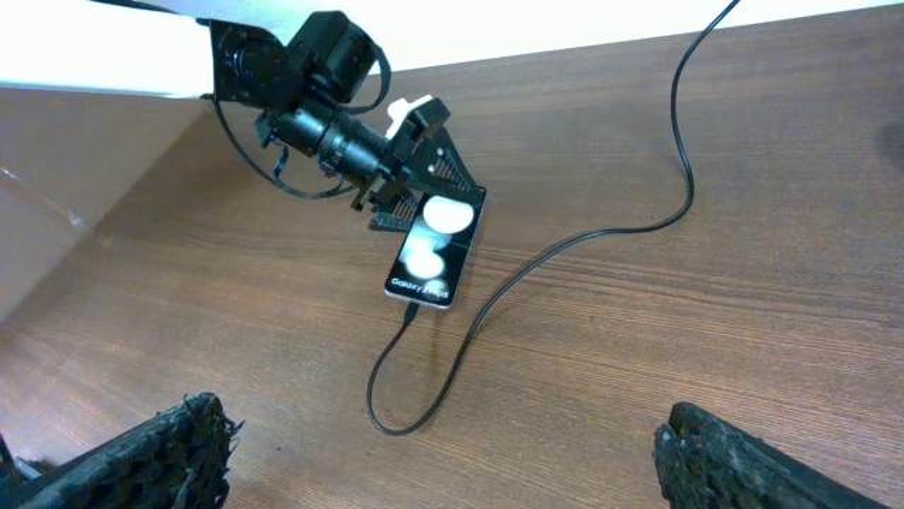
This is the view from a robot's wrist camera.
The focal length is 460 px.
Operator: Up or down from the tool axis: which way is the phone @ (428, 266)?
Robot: Down
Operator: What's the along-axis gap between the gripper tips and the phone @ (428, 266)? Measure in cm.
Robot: About 36.1 cm
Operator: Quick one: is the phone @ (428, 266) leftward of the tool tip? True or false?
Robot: True
